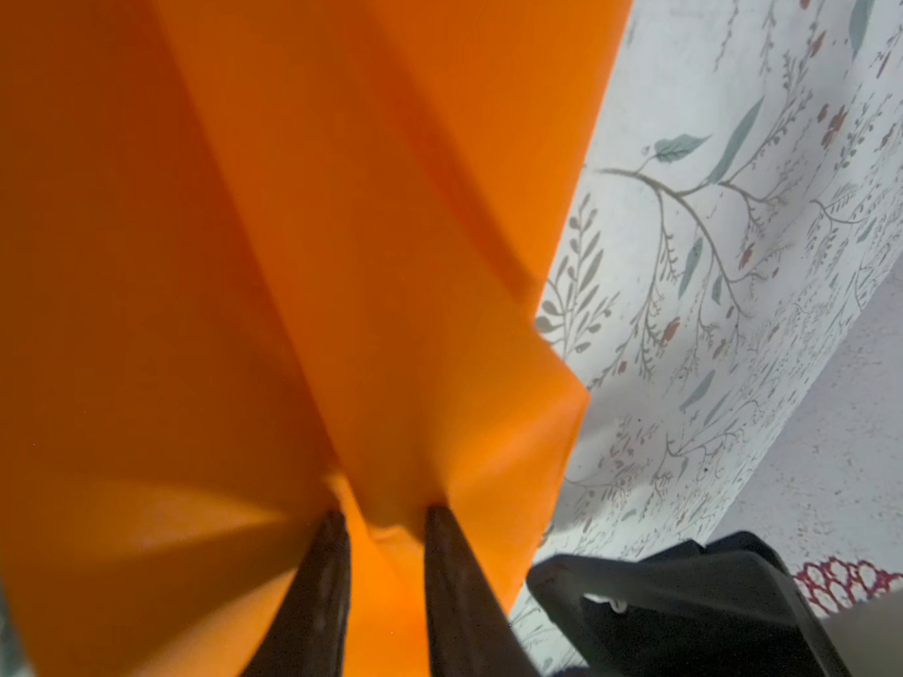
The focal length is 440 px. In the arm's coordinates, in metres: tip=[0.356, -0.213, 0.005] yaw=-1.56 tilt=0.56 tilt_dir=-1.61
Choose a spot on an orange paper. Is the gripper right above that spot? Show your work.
Orange paper: pixel (161, 332)
Spot straight below the gripper: (386, 536)
Gap right in the picture ≈ -0.030 m
Gap up in the picture ≈ 0.057 m
Picture right, in the arm's axes = (cos(yaw), sin(yaw)) = (cos(-1.56), sin(-1.56)) = (0.011, -1.000)
Picture up, in the arm's axes = (-sin(yaw), cos(yaw)) = (1.000, 0.011)
Move = gap right × picture right + gap up × picture up = -0.030 × (0.011, -1.000) + 0.057 × (1.000, 0.011) = (0.057, 0.031) m
Goal = tip + move = (0.356, -0.213) + (0.057, 0.031) = (0.413, -0.182) m
Distance to move = √(0.057² + 0.031²) = 0.065 m
Lined up (within 0.02 m)? 0.065 ≥ 0.02, so no
